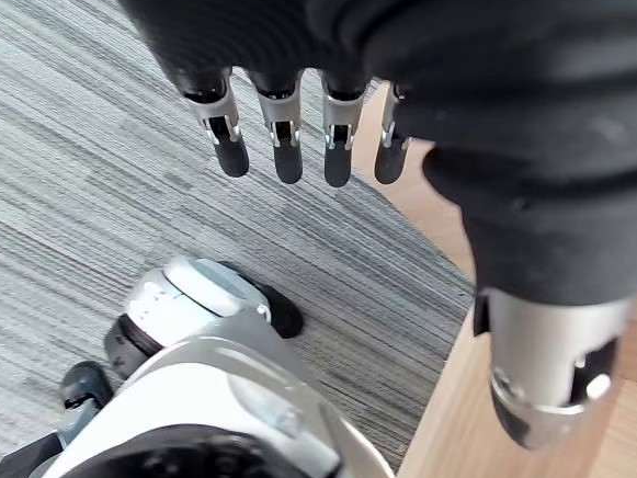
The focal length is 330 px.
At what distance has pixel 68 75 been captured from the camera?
56.8cm

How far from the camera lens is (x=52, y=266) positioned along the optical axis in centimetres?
54.7

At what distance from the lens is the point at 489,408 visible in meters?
0.636

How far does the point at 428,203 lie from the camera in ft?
1.732

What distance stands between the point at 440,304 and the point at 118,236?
2.040 feet

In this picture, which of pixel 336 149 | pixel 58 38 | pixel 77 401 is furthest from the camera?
pixel 58 38

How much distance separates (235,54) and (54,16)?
2.402 feet

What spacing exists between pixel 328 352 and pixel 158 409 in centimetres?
56.0

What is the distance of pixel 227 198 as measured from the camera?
613mm

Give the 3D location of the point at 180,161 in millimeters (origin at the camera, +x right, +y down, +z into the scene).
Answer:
(-244, -137, 599)

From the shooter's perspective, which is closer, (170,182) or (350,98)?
(350,98)

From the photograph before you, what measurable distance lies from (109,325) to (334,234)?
416 millimetres

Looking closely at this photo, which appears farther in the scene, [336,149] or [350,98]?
[336,149]

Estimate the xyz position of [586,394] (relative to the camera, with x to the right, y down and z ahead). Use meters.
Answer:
(0.050, 0.029, 0.061)

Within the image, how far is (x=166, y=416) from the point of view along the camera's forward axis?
0.352 feet

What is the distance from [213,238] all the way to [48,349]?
301mm

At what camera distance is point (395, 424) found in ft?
2.180

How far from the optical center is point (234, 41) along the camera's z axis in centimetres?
6.7

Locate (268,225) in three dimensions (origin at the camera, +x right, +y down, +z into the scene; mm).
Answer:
(-94, -26, 626)

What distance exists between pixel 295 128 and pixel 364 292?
1.743ft

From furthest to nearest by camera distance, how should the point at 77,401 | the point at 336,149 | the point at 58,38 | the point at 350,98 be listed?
the point at 58,38 → the point at 77,401 → the point at 336,149 → the point at 350,98

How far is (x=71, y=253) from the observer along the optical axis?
0.554 m

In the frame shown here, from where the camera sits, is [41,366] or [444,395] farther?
[444,395]
